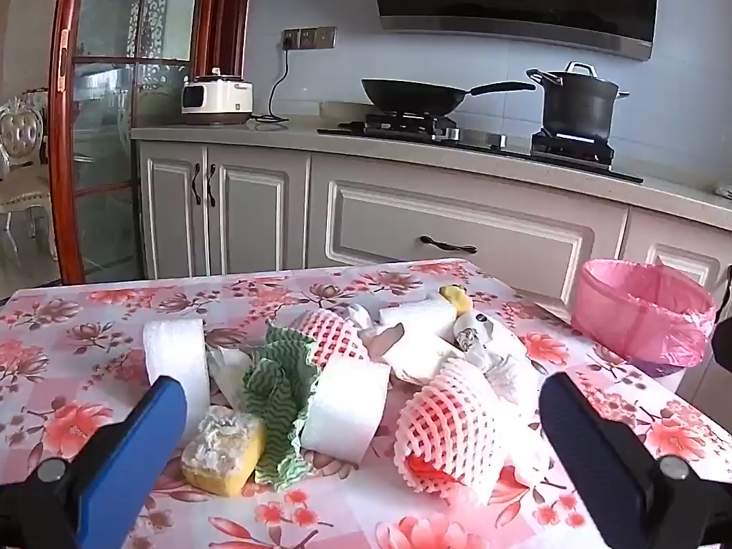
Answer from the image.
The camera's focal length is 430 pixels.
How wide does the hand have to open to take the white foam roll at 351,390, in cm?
5.3 cm
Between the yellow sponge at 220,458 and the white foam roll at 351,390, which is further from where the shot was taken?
the white foam roll
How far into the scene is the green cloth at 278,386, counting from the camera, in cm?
32.8 cm
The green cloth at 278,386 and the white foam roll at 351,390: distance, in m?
0.062 m
